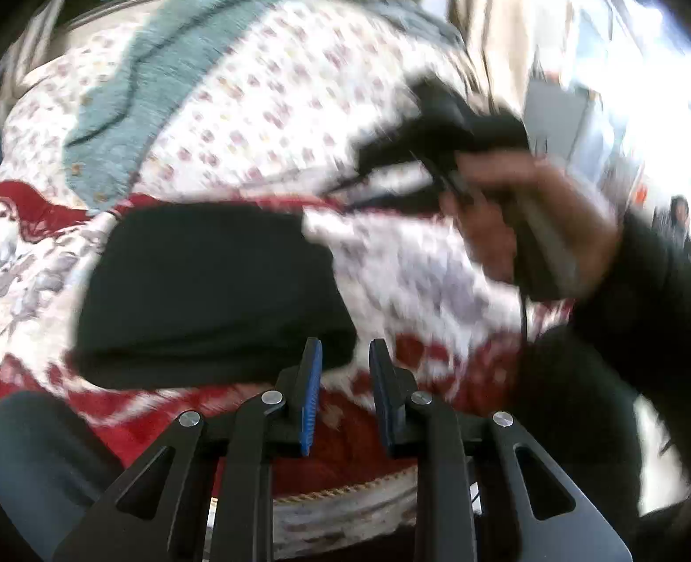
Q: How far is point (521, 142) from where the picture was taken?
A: 128 mm
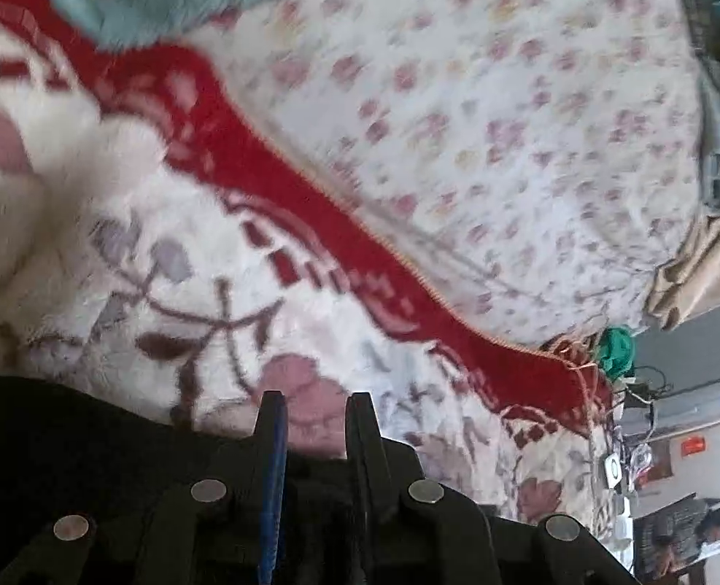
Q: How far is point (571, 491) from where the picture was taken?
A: 619 mm
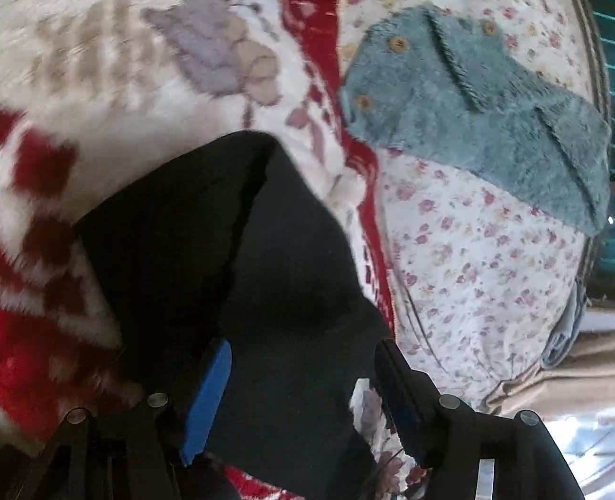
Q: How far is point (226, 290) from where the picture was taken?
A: 155 mm
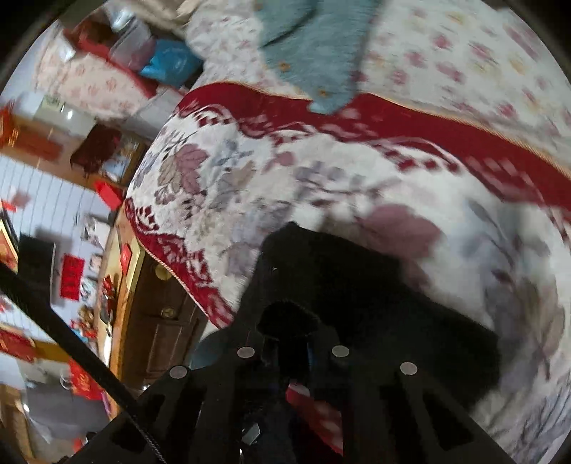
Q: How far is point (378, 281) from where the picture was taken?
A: 201 mm
